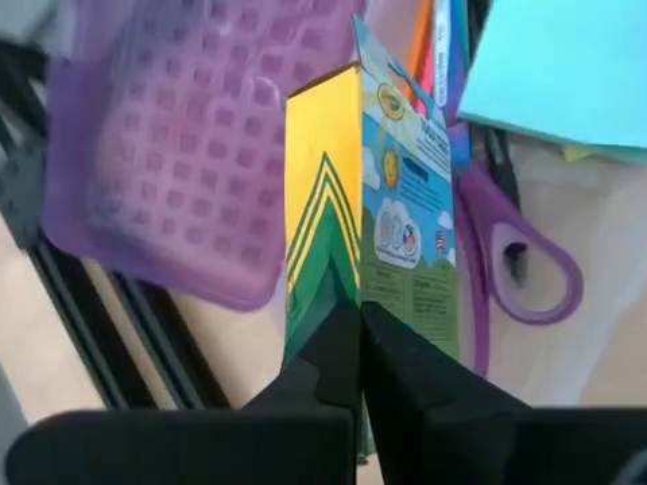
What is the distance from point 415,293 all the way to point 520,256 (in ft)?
0.315

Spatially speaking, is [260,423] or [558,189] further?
[558,189]

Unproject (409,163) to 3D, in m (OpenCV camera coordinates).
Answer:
(0.025, -0.023, 0.130)

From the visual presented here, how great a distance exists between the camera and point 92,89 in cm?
23.9

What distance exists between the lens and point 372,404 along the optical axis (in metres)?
0.087

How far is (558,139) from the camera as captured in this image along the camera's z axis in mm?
165

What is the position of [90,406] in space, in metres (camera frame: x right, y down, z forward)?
(-0.154, 0.109, 0.285)

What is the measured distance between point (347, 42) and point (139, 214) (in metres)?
0.143

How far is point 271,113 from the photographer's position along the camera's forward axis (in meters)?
0.206

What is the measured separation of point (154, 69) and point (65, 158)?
0.237 feet

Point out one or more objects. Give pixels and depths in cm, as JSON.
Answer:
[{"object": "yellow-green crayon box", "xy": [370, 256], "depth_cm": 11.0}, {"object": "orange pencil", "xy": [425, 49], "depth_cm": 18.4}, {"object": "purple lid", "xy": [175, 148], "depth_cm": 23.2}, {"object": "purple-handled scissors", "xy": [514, 263], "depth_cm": 19.9}, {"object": "dark frame rail", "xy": [115, 336], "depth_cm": 28.1}]

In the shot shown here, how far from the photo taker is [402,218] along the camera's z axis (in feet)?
0.408

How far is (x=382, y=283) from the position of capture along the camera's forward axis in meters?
0.114

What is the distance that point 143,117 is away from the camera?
237 millimetres

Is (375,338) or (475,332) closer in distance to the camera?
(375,338)

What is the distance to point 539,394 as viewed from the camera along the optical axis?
0.200m

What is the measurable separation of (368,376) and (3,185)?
306 millimetres
